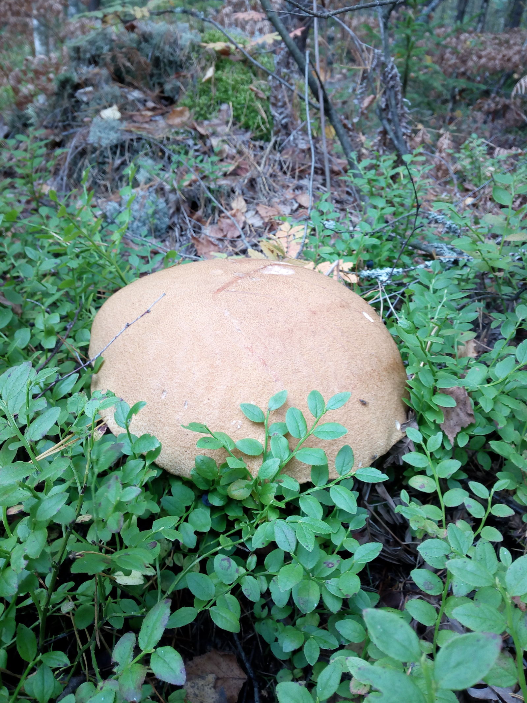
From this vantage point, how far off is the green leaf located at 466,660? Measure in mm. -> From where the picture was taken, the green leaf located at 466,660 is about 169 mm away.
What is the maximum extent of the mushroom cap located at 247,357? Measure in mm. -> The real-world length of the mushroom cap located at 247,357 comes to approximately 203 mm.
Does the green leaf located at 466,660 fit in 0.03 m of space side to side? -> yep
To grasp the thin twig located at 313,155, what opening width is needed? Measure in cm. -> From the image, the width of the thin twig located at 313,155 is estimated at 0.3 cm.
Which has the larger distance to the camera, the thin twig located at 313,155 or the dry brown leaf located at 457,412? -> Seen from the camera, of the thin twig located at 313,155 and the dry brown leaf located at 457,412 the further one is the thin twig.
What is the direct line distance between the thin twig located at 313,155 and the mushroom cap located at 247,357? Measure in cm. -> In the real scene, the thin twig located at 313,155 and the mushroom cap located at 247,357 are separated by 38.4 cm, point to point.
